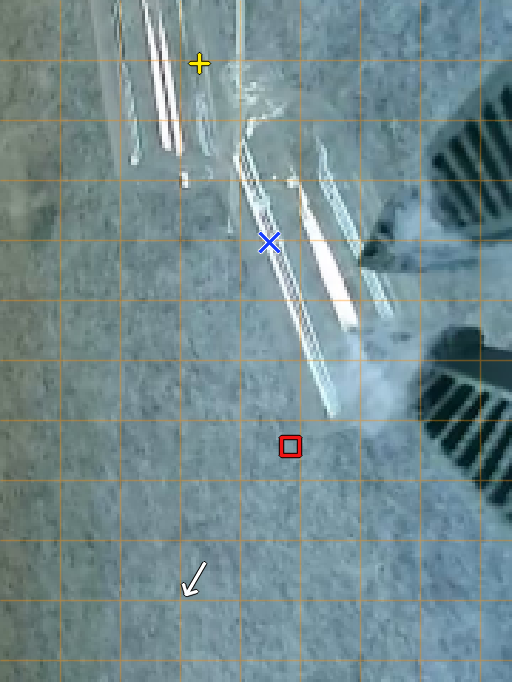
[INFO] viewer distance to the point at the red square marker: 26 cm.
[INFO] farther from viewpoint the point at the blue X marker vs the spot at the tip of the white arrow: The spot at the tip of the white arrow.
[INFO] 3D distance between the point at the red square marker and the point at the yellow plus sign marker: 14 cm.
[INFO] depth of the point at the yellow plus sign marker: 27 cm.
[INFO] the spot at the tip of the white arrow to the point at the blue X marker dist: 14 cm.
